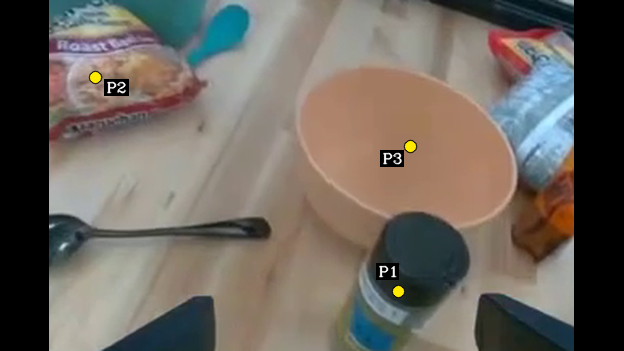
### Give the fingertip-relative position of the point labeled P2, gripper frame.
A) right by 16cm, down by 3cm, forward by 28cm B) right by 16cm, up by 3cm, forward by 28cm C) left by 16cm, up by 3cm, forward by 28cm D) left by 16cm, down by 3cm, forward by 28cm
C)

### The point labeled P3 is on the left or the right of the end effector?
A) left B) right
B)

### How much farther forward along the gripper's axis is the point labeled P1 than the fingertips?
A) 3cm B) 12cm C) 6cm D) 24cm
B)

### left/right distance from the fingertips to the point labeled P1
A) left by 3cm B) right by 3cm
B)

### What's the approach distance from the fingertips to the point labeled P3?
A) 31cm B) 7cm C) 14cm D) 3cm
A)

